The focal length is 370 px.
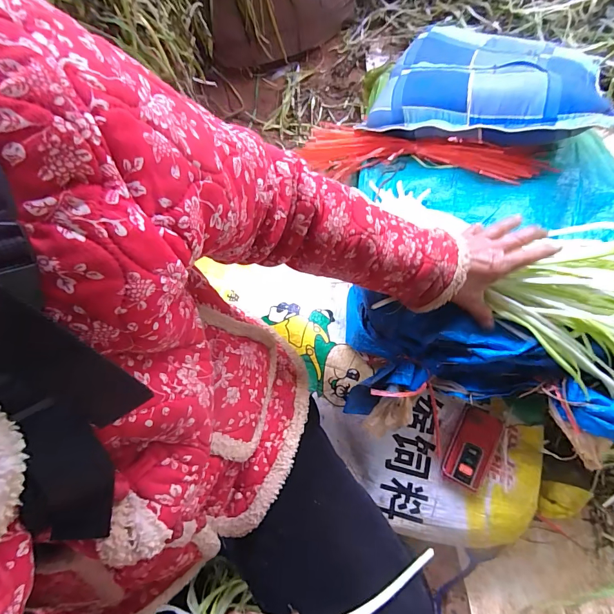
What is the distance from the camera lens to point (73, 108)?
0.480 feet

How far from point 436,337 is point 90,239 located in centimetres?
39.2

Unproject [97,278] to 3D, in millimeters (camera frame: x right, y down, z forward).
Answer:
(-96, -13, 167)

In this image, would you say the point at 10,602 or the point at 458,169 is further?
the point at 458,169

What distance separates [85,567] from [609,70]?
1207 millimetres

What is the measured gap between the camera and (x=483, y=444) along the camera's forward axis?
517 millimetres

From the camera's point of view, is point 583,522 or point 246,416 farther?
point 583,522

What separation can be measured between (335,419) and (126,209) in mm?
462

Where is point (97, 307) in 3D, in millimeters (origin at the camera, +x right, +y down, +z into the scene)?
(-100, 0, 174)

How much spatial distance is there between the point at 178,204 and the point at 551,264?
0.424 meters

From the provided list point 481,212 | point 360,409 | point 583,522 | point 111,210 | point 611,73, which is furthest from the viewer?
point 611,73

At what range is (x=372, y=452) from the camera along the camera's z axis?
534 mm

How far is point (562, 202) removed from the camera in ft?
1.795

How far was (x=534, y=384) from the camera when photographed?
1.492ft

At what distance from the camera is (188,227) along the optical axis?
0.197 metres

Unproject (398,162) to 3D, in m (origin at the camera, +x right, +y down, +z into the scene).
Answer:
(0.156, -0.247, 0.625)

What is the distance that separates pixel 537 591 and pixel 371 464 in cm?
36.2

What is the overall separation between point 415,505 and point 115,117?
0.563 m

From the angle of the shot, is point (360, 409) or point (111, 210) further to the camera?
point (360, 409)

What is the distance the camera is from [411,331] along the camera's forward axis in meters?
0.462

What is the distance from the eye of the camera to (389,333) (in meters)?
0.476

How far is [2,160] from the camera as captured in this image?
5.51 inches

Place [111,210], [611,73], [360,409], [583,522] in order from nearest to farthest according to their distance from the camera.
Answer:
[111,210] → [360,409] → [583,522] → [611,73]
